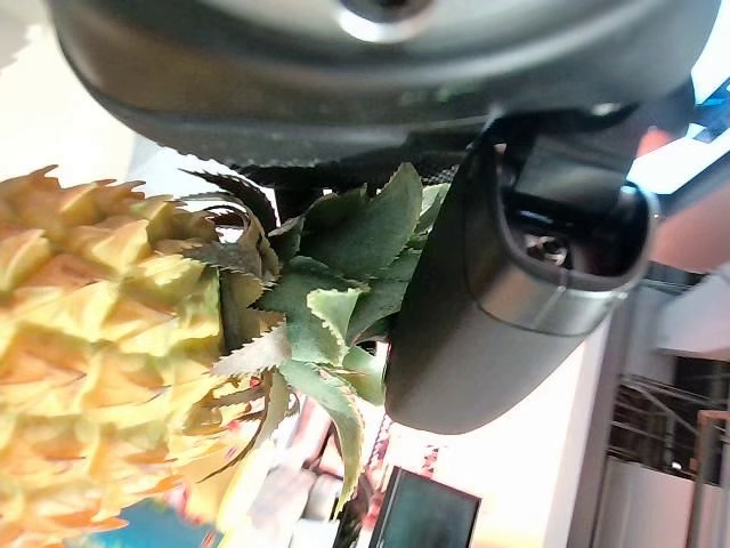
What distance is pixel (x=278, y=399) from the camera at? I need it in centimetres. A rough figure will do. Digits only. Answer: 10
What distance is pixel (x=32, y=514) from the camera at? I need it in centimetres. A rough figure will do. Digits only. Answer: 8
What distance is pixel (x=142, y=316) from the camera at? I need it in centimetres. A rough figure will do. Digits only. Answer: 8
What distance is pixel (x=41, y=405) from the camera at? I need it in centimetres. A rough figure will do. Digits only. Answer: 8
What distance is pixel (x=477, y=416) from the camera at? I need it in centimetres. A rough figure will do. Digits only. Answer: 9
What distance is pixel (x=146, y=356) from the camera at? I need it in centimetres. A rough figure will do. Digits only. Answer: 8
